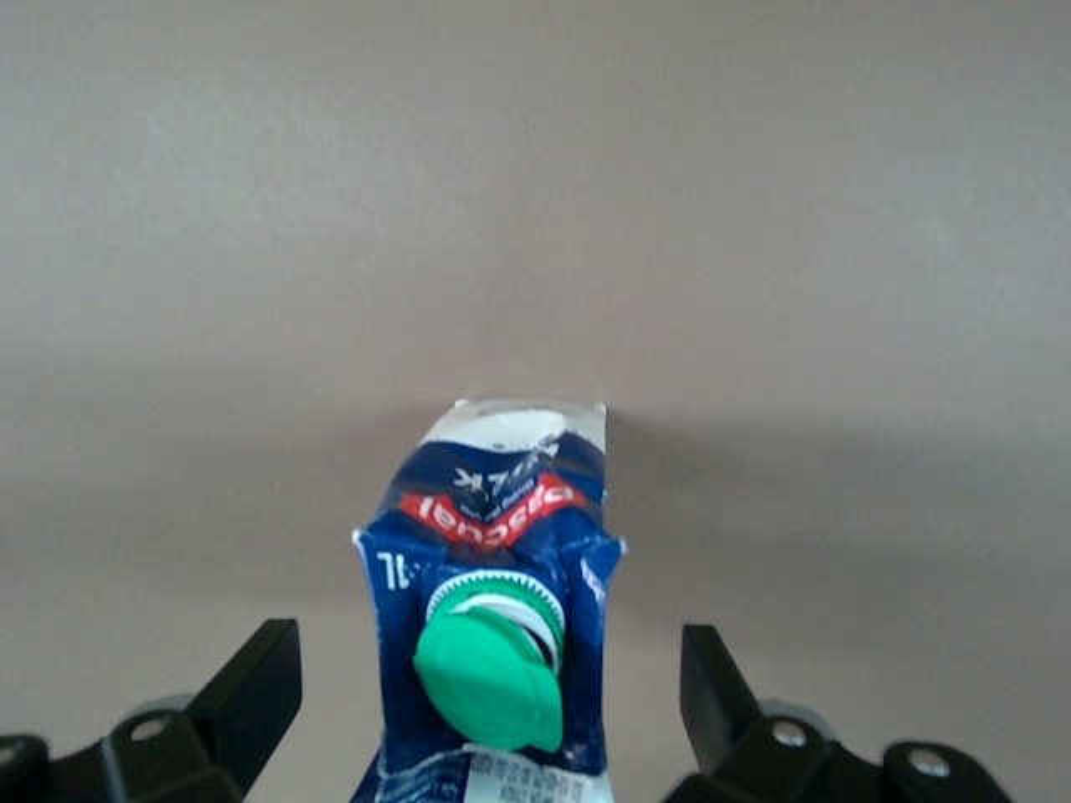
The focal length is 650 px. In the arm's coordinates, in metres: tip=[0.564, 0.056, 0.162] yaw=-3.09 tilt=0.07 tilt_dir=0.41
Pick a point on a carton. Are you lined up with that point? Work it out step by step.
Carton: at (494, 536)
Spot straight below the gripper: (497, 639)
Error right in the picture: about 0.000 m
Error up in the picture: about 0.027 m
Picture right, in the arm's axes = (cos(yaw), sin(yaw)) = (cos(-3.09), sin(-3.09)) = (-0.999, -0.052)
Picture up, in the arm's axes = (-sin(yaw), cos(yaw)) = (0.052, -0.999)
Move = error right * picture right + error up * picture up = 0.000 * (-0.999, -0.052) + 0.027 * (0.052, -0.999) = (0.001, -0.027) m
New position = tip + move = (0.564, 0.056) + (0.001, -0.027) = (0.565, 0.029) m
Length of the move = sqrt(0.001^2 + (-0.027)^2) = 0.027 m
Lined up (within 0.02 m)? 0.027 >= 0.02, so no
